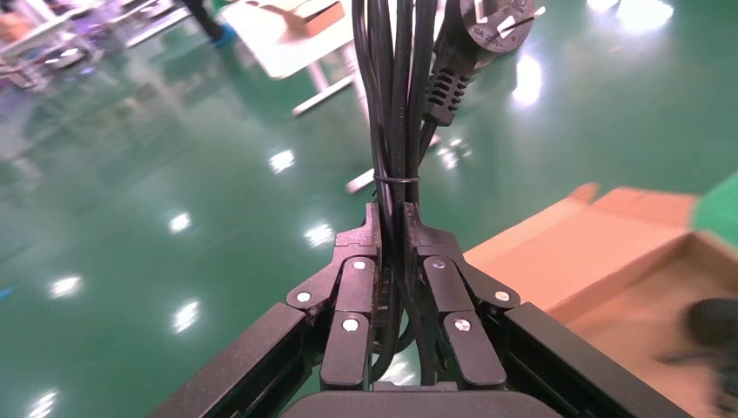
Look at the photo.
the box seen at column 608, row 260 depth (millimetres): 418
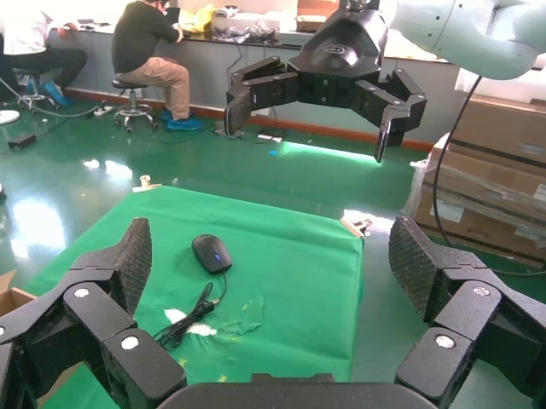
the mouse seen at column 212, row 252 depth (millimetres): 699
